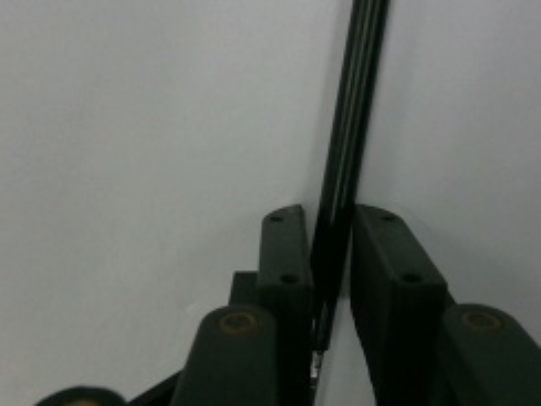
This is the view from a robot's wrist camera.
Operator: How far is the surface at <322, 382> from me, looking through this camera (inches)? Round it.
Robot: The depth is 4 in.
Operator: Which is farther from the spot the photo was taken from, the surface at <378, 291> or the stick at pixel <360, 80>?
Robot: That's the stick at pixel <360, 80>.
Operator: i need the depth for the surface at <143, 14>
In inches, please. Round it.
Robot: 4 in or so.
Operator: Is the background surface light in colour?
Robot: Yes, the background surface is light in colour.
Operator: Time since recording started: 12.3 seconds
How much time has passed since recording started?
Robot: 12.3 seconds have passed since recording started.
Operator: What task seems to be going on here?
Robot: Gripping a thin dark rod
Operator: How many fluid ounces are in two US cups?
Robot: 16 fluid ounces
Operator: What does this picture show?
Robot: A black gripper has a thin, dark, shiny rod between its fingers, in front of a plain pale grey surface.
